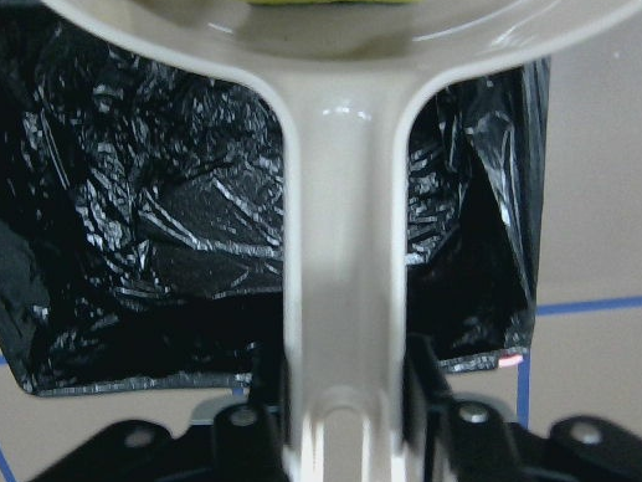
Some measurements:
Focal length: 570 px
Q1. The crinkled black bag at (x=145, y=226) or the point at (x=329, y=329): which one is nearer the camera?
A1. Out of the crinkled black bag at (x=145, y=226) and the point at (x=329, y=329), closest to the camera is the point at (x=329, y=329).

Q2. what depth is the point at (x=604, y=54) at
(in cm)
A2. The distance from the camera to the point at (x=604, y=54) is 38.0 centimetres.

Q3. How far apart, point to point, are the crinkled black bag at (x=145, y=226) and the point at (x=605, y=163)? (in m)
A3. The crinkled black bag at (x=145, y=226) and the point at (x=605, y=163) sit about 0.310 metres from each other.

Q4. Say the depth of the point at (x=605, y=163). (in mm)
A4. Along the camera's viewing axis, the point at (x=605, y=163) is 404 millimetres out.

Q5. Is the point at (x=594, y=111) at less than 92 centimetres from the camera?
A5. yep

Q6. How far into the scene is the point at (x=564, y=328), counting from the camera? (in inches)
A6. The point at (x=564, y=328) sits 17.6 inches from the camera.

